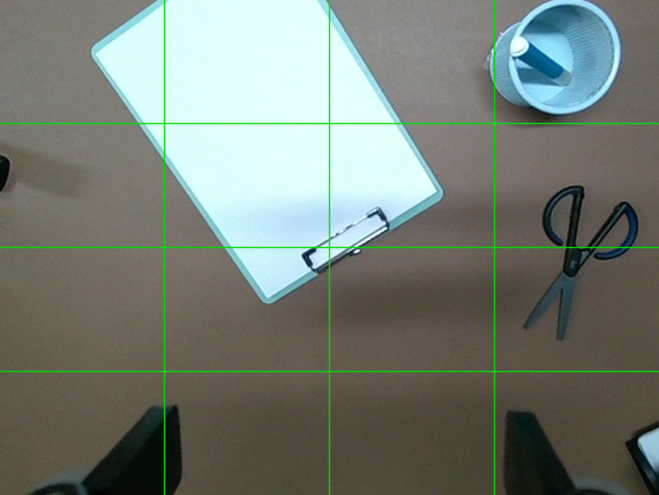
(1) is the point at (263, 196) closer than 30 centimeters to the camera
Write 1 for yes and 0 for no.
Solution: 0
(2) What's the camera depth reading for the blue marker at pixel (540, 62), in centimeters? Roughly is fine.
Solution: 44
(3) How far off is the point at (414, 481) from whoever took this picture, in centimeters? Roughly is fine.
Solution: 63
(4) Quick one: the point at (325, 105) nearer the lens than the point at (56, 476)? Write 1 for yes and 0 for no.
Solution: 1
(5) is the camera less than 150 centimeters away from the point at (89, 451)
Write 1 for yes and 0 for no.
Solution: 1
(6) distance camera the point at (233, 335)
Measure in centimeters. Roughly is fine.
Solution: 61
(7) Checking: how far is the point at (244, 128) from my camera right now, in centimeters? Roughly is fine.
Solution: 56
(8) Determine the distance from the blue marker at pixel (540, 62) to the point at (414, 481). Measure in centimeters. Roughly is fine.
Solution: 47
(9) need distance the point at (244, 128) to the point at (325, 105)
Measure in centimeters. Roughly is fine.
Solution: 8
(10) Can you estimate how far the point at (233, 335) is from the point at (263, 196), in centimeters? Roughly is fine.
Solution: 16
